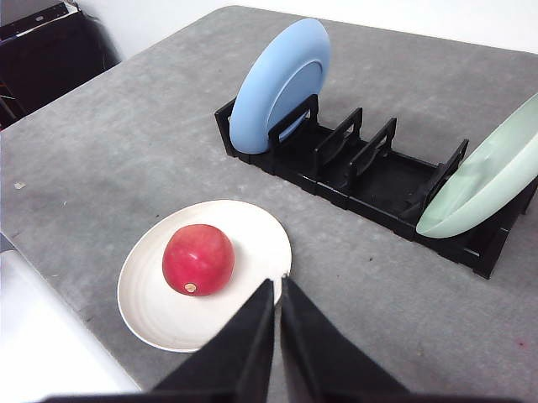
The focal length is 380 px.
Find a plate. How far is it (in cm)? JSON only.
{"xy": [172, 321], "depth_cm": 41.7}
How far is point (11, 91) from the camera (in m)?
1.46
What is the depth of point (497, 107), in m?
0.59
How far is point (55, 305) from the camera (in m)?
0.47
